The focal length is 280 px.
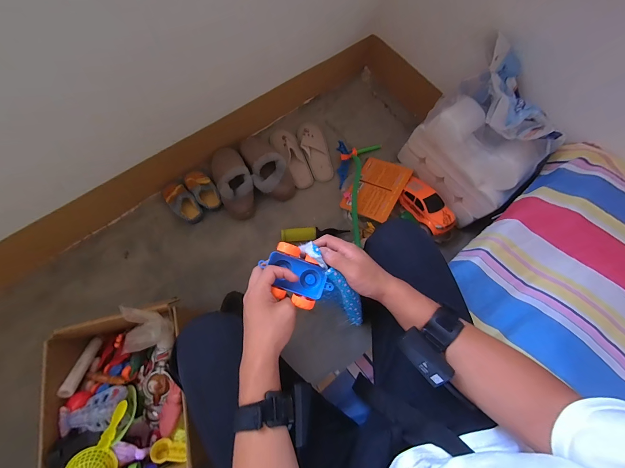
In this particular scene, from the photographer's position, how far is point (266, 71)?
2.790 ft

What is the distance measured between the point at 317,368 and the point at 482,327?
0.458 m

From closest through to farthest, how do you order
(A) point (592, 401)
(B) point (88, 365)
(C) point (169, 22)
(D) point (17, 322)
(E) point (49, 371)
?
(A) point (592, 401) < (E) point (49, 371) < (B) point (88, 365) < (C) point (169, 22) < (D) point (17, 322)

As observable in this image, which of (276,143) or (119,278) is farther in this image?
(276,143)

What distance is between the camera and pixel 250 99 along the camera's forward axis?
88.7 cm

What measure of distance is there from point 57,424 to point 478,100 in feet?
4.486

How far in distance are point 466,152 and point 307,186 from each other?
524mm

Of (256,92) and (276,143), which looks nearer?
(256,92)

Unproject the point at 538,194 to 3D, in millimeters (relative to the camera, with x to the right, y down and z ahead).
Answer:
(591, -104, 722)

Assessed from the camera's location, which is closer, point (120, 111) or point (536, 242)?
point (536, 242)

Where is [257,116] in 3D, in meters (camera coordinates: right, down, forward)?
(-0.220, -0.469, 1.102)

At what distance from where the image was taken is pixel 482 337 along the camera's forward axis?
1.148 ft

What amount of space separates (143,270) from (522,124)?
1.185 m

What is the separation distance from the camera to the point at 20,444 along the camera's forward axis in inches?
28.91

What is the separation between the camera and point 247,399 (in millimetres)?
324

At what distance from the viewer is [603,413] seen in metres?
0.265

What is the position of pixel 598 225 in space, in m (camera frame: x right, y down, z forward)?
(0.676, -0.020, 0.652)

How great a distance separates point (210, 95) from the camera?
0.851m

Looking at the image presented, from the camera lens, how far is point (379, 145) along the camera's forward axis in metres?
1.098

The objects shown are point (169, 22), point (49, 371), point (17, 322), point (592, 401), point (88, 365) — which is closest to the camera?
point (592, 401)

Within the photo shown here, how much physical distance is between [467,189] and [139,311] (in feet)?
3.209

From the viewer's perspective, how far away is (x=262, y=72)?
849 mm

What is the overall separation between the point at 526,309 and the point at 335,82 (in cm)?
113.9
